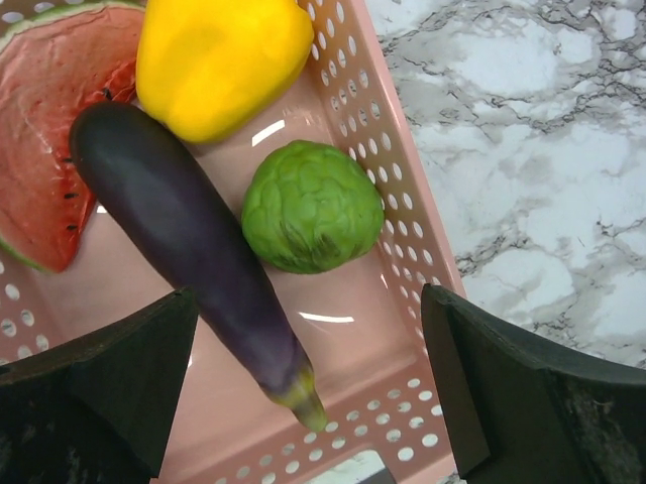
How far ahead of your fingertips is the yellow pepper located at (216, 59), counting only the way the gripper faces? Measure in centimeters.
About 9.2 centimeters along the axis.

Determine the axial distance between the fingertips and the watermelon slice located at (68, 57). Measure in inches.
4.2 inches from the fingertips.

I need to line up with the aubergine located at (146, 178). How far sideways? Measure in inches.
About 3.0 inches left.

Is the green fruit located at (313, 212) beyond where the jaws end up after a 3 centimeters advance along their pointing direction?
yes

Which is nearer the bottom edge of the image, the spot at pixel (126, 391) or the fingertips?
The spot at pixel (126, 391) is closer to the bottom edge than the fingertips.

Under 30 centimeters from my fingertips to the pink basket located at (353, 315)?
yes

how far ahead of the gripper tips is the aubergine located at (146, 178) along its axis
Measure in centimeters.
About 6.1 centimeters, forward only.

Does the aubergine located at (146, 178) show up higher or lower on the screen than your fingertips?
In the picture, the aubergine located at (146, 178) appears higher than the fingertips.

